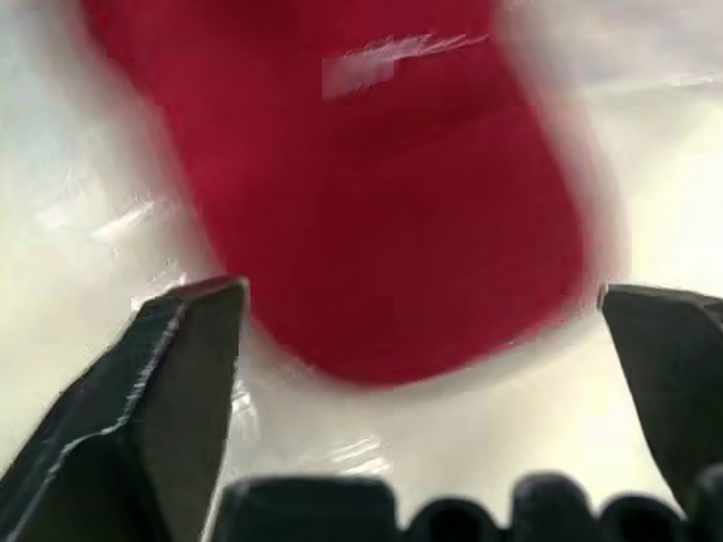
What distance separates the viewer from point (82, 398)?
0.063m

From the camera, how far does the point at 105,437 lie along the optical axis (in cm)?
5.8

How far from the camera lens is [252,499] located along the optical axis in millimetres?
54

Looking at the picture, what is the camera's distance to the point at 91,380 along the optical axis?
66 mm

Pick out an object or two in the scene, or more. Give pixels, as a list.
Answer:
- cap (349, 169)

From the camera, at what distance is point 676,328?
7.9 centimetres

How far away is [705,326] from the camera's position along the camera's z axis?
2.84 inches

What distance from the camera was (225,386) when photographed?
0.089m

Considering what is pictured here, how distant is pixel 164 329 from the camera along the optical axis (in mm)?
72

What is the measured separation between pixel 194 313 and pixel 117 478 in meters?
0.025

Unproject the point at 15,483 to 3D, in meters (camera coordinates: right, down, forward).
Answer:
(-0.032, 0.020, 0.056)

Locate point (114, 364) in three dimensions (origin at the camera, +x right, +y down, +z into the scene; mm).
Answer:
(-28, 11, 68)
